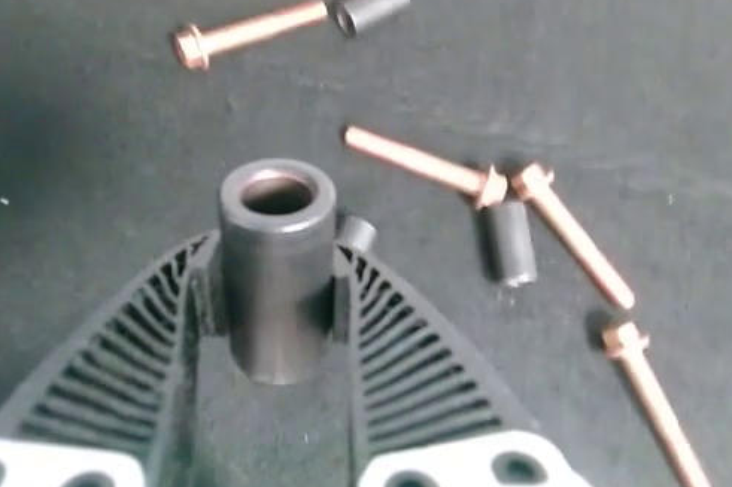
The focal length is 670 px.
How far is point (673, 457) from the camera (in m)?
0.288
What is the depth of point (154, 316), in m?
0.107
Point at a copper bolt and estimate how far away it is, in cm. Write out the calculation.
Pixel: (483, 186)
Endpoints: (357, 126), (502, 195)
Apparent size = sqrt((502 - 357)**2 + (195 - 126)**2) = 161 px
True size ~ 7.5 cm
Distance = focal length * true size / apparent size = 670 * 7.5 / 161 = 31.2 cm
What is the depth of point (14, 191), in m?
0.291
